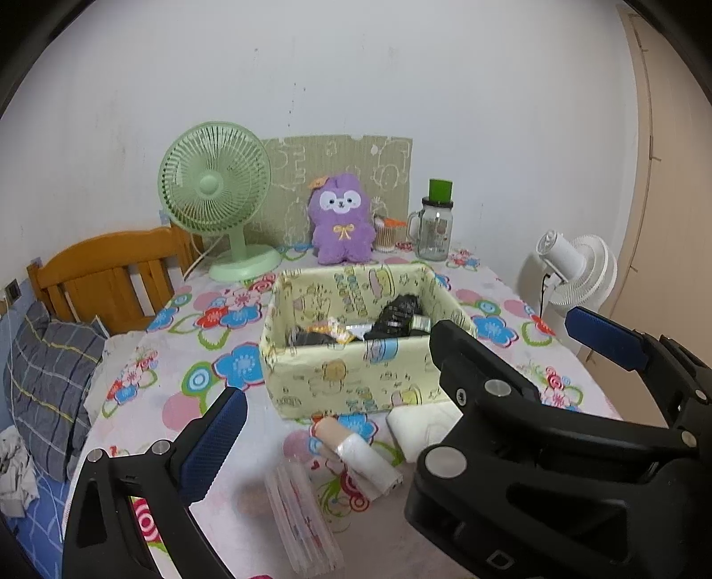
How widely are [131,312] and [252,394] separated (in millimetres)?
751

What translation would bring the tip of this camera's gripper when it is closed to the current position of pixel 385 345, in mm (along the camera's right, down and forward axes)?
(21, -7, 88)

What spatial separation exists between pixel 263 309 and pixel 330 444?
0.913 ft

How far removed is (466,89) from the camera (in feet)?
1.645

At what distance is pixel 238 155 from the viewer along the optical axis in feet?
1.213

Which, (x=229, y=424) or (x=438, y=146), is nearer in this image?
(x=229, y=424)

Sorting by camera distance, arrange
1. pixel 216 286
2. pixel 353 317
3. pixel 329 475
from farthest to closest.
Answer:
pixel 216 286, pixel 353 317, pixel 329 475

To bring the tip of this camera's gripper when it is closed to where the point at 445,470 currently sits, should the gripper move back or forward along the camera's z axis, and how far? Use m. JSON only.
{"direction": "back", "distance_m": 0.087}

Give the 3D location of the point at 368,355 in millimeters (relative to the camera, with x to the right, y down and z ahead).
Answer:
(7, 36, 220)

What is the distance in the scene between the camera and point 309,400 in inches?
9.45

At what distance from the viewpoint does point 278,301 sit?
290 millimetres

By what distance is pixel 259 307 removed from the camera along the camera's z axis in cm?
44.2

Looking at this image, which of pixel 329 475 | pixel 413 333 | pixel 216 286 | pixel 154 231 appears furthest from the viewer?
pixel 154 231

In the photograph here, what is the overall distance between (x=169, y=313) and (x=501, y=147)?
2.968ft

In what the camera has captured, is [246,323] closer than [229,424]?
No

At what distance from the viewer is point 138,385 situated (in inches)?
10.96

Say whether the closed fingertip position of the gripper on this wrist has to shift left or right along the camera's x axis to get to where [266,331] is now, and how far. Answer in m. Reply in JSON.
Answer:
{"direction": "left", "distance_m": 0.082}

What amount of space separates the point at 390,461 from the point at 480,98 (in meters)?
0.822

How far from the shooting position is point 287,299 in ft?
1.087

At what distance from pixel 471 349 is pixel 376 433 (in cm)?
20.4

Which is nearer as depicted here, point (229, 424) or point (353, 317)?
point (229, 424)

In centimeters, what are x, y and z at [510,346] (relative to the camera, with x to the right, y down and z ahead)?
(22.4, 5.3, 36.1)

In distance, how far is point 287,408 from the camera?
0.811ft

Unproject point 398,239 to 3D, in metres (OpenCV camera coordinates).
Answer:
(0.102, -0.183, 0.680)

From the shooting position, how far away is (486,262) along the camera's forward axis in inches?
31.30

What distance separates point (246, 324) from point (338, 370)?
241 millimetres

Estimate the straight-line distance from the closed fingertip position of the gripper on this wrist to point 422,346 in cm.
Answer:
10.8
